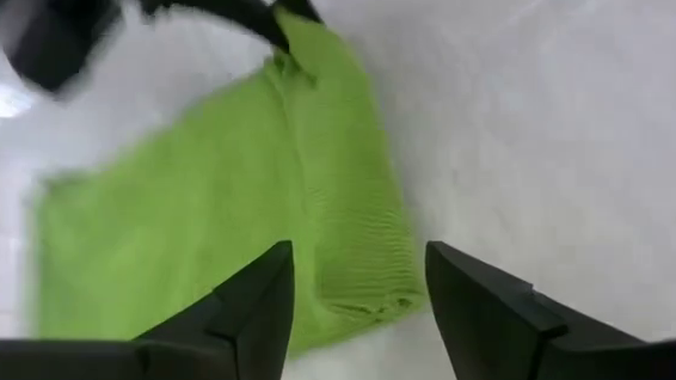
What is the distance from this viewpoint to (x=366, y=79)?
0.195 metres

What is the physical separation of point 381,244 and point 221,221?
0.093 m

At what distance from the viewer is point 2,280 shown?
25.5 centimetres

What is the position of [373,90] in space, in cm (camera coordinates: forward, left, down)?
(20.6, -1.9, -5.3)

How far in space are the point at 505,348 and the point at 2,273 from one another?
1.056ft

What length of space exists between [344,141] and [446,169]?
0.157 ft

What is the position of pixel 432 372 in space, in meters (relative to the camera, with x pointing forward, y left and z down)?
(0.150, -0.037, 0.071)

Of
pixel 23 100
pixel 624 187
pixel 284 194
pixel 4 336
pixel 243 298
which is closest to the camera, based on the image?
pixel 243 298

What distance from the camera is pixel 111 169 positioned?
0.827 ft

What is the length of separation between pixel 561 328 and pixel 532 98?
14.0 cm

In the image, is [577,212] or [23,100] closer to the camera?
[577,212]

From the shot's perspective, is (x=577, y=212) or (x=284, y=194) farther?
(x=284, y=194)

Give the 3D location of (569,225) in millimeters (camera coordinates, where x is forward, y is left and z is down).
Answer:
(152, -90, 14)

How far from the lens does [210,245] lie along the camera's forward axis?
20.5 cm

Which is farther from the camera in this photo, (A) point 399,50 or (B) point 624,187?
(A) point 399,50

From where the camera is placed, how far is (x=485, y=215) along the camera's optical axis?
0.164m

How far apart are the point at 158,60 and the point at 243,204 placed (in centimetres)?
15.0

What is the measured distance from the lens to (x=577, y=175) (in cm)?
15.7

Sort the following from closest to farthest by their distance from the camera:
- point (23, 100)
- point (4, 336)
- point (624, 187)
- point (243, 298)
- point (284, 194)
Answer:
point (243, 298) < point (624, 187) < point (284, 194) < point (4, 336) < point (23, 100)

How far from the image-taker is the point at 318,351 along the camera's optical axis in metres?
0.167

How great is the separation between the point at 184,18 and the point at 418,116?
0.667ft

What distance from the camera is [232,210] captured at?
0.206m

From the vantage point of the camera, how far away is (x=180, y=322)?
0.203 ft
